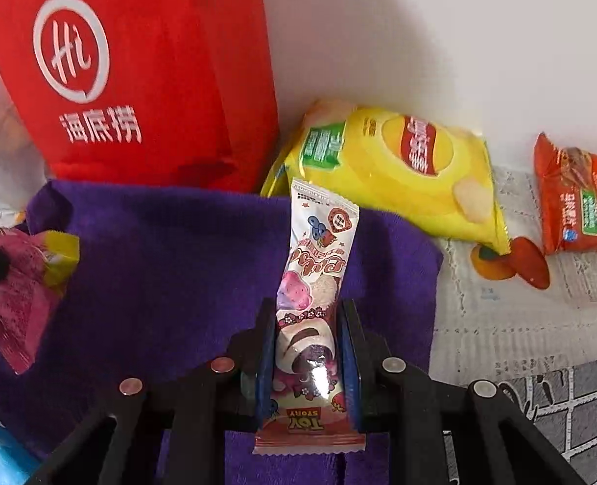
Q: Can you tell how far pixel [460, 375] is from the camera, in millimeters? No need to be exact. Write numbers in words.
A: One hundred forty-six millimetres.
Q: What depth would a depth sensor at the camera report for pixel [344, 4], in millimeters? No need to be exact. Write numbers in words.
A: One hundred seventy-seven millimetres.
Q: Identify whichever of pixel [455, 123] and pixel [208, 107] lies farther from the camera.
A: Pixel [455, 123].
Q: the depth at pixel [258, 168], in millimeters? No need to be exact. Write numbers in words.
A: Two hundred twenty-three millimetres.
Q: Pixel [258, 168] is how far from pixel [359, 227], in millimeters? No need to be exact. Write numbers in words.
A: Ninety-one millimetres.
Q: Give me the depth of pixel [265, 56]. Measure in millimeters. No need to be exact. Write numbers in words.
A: Two hundred seven millimetres.
